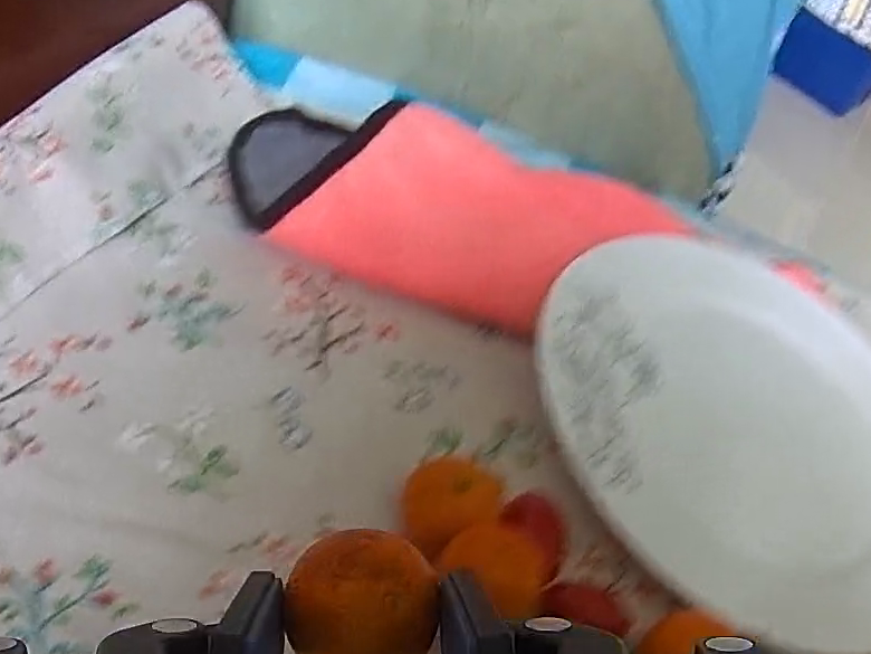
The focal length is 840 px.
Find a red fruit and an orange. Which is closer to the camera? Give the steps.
Red fruit: at (525, 512), depth ≈ 25.5 cm
Orange: at (364, 607), depth ≈ 12.8 cm
Depths: 12.8 < 25.5
Answer: orange
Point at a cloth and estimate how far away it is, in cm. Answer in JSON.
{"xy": [78, 406], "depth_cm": 26.5}
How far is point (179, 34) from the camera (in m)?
0.388
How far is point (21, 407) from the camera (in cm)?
26.1
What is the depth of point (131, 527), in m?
0.239
